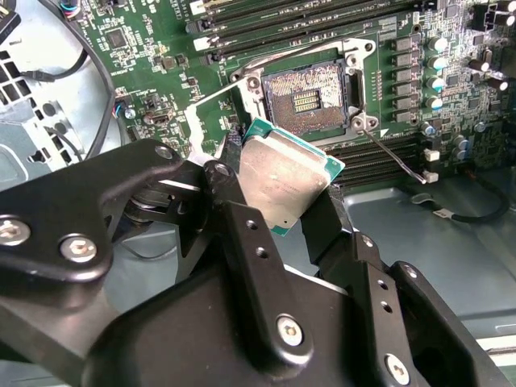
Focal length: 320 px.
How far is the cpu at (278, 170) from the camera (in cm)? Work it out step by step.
Real span ≈ 4.3 cm
Endpoints: (243, 139), (312, 201)
Span in pixels = √((312 - 243)² + (201 - 139)²) = 93 px
Distance from the camera = focal length × real span / span in pixels = 320 × 4.3 / 93 = 14.8 cm
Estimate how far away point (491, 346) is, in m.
0.163
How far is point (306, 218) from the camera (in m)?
0.151
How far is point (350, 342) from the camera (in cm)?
7.6
